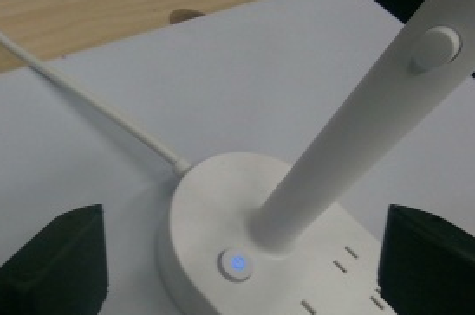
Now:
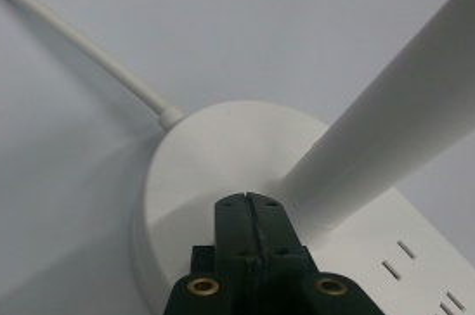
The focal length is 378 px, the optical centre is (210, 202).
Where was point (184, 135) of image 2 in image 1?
[193, 182]
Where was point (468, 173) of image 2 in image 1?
[413, 189]
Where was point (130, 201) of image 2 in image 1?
[156, 228]
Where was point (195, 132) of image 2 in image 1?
[200, 179]
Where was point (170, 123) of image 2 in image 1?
[181, 171]
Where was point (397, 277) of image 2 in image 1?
[344, 271]
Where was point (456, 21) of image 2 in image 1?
[339, 132]
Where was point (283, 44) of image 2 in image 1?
[261, 94]
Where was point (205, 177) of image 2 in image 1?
[209, 210]
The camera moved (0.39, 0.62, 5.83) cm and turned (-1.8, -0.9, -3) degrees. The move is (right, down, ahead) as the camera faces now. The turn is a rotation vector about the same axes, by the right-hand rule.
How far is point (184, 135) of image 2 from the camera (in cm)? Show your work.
Match in image 1: (193, 182)
Lens distortion: small
Without the rotation = (193, 182) rotated by (1.8, 0.9, 3) degrees = (200, 169)
Parallax in y = 169 - 135 = 34 px
Pixels from centre = 169 - 202 = -33 px
Depth = (focal length * move down - pixels from centre * move ahead) / parallax = (378 * 0.62 - (-33) * 5.83) / 34 = (234.36 - (-192.39)) / 34 = 426.75 / 34 = 12.6 cm
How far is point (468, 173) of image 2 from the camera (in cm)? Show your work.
Match in image 1: (413, 189)
Lens distortion: small
Without the rotation = (413, 189) rotated by (1.8, 0.9, 3) degrees = (422, 188)
Parallax in x = 422 - 468 = -46 px
Pixels from centre = 422 - 210 = 212 px
Depth = (focal length * move right - pixels from centre * move ahead) / parallax = (378 * 0.39 - 212 * 5.83) / (-46) = (147.42 - 1235.96) / (-46) = -1088.54 / (-46) = 23.7 cm
